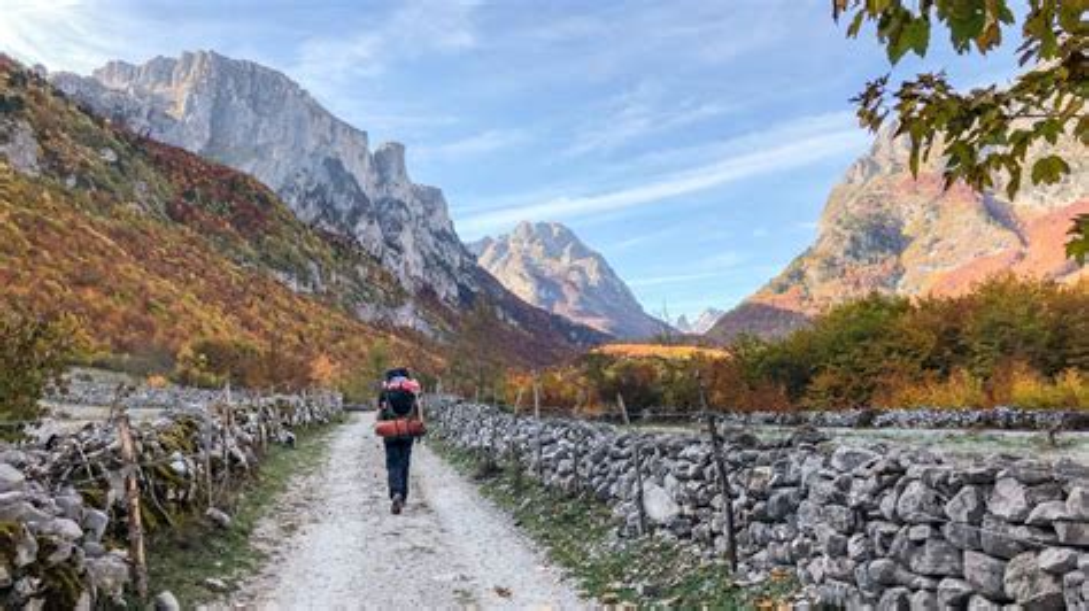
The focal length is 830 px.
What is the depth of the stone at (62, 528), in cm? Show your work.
Edge pixels: (43, 524), (82, 536)
Physical size ≈ 32.4 cm
Size in pixels = √((82 − 43)² + (536 − 524)²) = 41 px
Depth = focal length × physical size / size in pixels = 830 × 32.4 / 41 = 655.9 cm
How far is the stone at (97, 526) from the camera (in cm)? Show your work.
Edge pixels: (95, 508), (95, 541)
Physical size ≈ 29.1 cm
Size in pixels = 541 − 508 = 33 px
Depth = focal length × physical size / size in pixels = 830 × 29.1 / 33 = 731.9 cm
